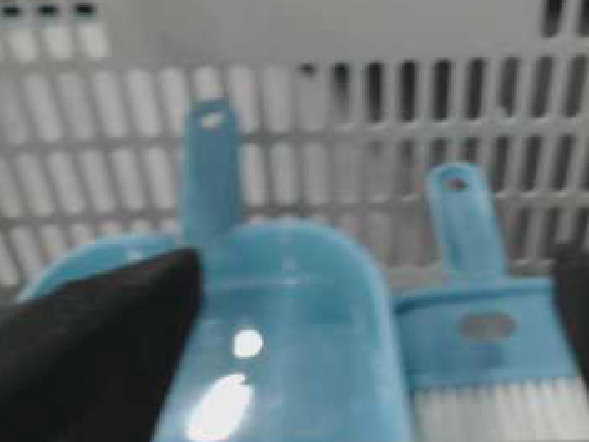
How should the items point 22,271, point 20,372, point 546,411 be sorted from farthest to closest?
point 22,271 → point 546,411 → point 20,372

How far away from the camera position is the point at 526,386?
15.31 inches

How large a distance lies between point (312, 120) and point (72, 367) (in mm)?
376

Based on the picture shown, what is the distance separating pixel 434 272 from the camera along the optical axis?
0.489 meters

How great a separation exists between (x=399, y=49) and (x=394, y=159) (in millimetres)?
51

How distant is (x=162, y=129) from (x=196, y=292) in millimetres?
330

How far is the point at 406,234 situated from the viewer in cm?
50.4

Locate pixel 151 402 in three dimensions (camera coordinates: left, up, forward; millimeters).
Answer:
(18, -23, 139)

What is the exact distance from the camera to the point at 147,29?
45.6 centimetres

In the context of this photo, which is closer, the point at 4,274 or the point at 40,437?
the point at 40,437

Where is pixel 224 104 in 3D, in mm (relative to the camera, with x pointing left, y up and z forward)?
(30, 50, 465)

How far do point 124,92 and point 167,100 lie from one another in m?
0.019

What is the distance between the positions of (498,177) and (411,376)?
0.473 feet

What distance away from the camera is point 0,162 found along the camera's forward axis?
495 mm

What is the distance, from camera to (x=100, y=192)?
1.667ft

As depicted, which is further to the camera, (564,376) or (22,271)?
(22,271)

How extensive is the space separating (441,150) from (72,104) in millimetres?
166

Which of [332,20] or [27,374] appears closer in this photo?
[27,374]

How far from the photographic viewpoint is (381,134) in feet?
1.574

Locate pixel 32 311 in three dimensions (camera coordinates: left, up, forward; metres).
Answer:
(0.028, -0.010, 0.119)

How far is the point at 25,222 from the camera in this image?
0.508m

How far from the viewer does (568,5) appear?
44.4cm

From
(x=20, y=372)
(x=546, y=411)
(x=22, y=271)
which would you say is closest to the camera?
(x=20, y=372)
